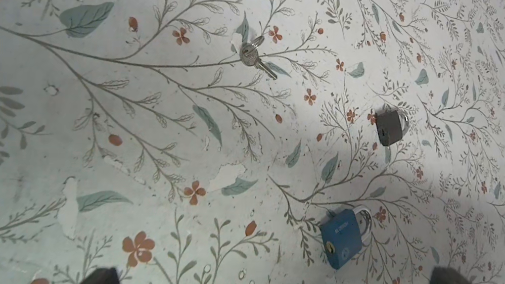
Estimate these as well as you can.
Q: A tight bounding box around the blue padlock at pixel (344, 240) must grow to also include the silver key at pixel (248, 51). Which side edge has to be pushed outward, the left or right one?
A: left
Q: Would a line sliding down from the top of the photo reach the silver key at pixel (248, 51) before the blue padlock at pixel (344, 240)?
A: yes
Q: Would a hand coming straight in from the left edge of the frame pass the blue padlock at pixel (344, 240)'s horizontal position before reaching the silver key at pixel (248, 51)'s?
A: no
